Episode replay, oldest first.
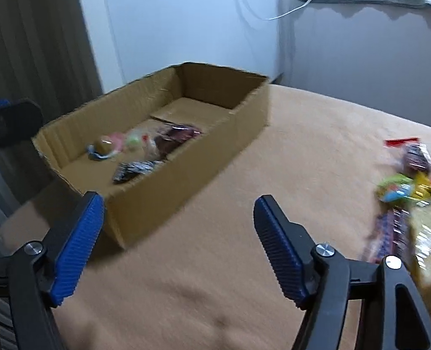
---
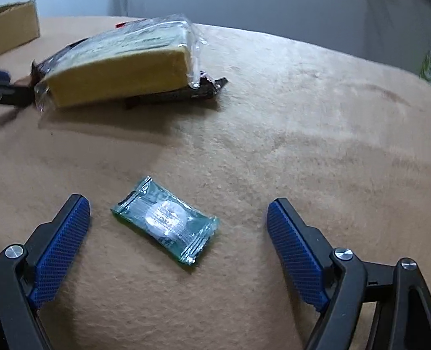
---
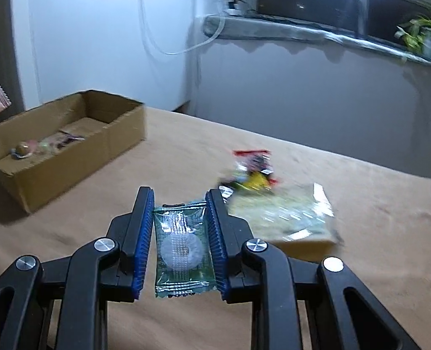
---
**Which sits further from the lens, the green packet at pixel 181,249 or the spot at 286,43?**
I think the spot at 286,43.

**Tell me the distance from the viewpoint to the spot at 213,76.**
That's 88.5 cm.

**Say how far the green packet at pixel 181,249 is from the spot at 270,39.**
Somewhere around 81.6 cm.

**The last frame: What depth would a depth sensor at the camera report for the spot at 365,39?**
Looks like 68.7 cm.

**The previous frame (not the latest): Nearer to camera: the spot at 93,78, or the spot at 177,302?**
Closer: the spot at 177,302

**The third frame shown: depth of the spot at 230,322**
19.9 cm or so.

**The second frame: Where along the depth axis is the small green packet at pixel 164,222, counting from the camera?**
That's 11.3 cm.

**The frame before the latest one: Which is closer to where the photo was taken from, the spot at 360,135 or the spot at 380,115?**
The spot at 360,135 is nearer the lens.

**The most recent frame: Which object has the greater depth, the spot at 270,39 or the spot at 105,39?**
I think the spot at 270,39.

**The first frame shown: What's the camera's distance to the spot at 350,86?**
Estimated at 71.0 cm.

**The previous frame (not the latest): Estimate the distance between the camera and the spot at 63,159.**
That's 13.5 cm.

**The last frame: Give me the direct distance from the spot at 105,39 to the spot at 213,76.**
Roughly 47.4 cm in a straight line.

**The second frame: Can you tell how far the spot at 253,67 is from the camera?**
The camera is 25.7 cm from the spot at 253,67.

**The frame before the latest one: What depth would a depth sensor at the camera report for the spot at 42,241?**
Its depth is about 7.4 cm.

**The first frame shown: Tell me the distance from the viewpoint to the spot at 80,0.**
Its depth is about 22.0 cm.

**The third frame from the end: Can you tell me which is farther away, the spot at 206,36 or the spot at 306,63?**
The spot at 306,63 is deeper.

